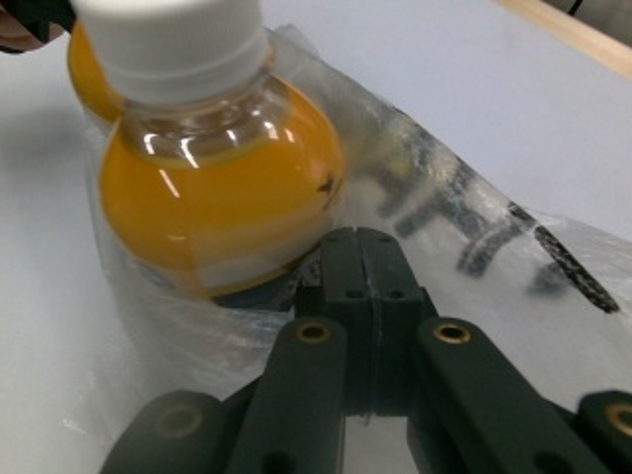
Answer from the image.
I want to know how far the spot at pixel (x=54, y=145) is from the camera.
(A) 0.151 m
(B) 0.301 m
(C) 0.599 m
B
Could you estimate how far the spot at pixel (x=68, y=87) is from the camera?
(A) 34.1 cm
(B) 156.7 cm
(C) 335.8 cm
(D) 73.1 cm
A
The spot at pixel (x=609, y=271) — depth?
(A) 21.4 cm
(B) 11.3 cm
A
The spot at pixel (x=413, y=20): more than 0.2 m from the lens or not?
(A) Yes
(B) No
A
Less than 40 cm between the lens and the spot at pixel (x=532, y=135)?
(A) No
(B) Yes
B
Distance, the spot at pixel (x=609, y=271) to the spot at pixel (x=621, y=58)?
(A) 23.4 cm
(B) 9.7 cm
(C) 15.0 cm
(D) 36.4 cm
A
